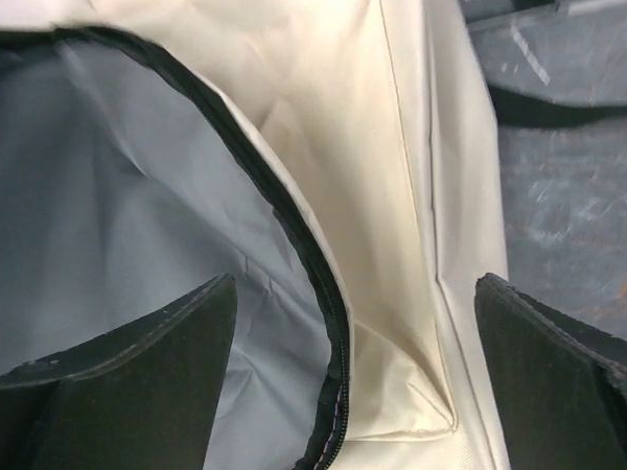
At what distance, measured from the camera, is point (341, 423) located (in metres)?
0.199

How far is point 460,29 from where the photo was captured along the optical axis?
0.675 ft

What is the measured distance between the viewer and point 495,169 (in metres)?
0.211

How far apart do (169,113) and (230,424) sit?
154mm

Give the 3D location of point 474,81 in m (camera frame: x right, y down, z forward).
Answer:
(0.077, -0.073, 0.209)

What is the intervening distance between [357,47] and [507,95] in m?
0.106

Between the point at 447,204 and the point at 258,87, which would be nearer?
the point at 447,204

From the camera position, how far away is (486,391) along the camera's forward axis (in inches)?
7.00

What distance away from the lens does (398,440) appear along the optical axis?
0.223m

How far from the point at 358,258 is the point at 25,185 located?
0.219m

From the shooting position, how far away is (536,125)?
26.0 centimetres

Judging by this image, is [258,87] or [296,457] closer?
[296,457]

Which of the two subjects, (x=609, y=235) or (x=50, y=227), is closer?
(x=609, y=235)

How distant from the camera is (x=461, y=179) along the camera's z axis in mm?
202

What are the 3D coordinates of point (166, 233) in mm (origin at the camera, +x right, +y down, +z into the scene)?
(-74, -1, 239)

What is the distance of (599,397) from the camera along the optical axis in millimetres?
70

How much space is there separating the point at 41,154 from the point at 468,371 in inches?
11.05

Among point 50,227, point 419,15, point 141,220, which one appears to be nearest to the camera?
point 419,15

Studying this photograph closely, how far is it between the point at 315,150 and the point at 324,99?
0.027m

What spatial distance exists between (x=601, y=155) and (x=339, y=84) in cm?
16.4

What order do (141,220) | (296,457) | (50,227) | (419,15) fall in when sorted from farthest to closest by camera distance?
(50,227), (141,220), (296,457), (419,15)

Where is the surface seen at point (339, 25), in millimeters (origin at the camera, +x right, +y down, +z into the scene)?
(13, -105, 225)

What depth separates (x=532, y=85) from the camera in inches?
10.30
